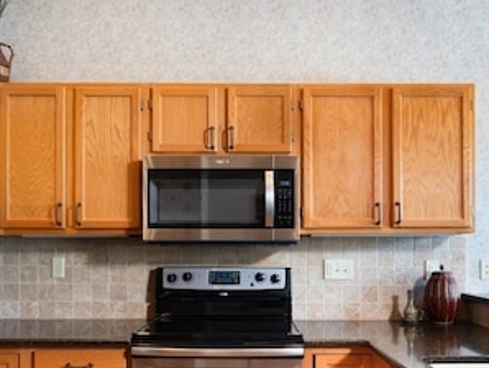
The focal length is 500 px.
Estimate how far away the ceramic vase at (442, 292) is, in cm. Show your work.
Opposite edges: (442, 267), (442, 323)
Physical span ≈ 28.5 cm
Span in pixels = 323 − 267 = 56 px
Distance = focal length × physical span ÷ span in pixels = 500 × 28.5 ÷ 56 = 254.5 cm
